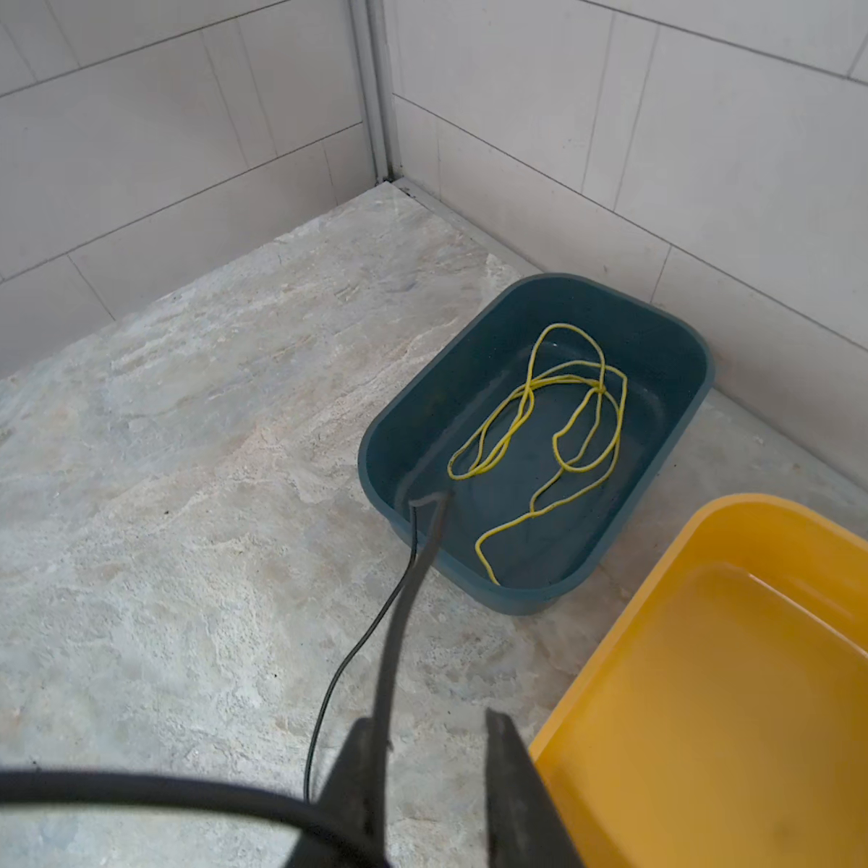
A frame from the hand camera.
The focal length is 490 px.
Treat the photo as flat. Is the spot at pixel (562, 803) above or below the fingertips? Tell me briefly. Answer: In the photo, the spot at pixel (562, 803) is below the fingertips.
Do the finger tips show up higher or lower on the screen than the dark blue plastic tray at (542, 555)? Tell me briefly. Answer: In the picture, the finger tips appear lower than the dark blue plastic tray at (542, 555).
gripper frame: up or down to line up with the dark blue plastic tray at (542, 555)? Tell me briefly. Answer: Go down.
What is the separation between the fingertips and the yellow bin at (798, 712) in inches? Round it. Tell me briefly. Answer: 11 inches, roughly.
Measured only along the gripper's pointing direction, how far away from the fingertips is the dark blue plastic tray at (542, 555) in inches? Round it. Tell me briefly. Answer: 8 inches along the approach axis.
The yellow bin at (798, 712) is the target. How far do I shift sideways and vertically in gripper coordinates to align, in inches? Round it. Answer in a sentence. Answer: Move the gripper 8 inches to the right and 6 inches down.
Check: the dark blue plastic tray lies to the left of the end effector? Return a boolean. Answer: False
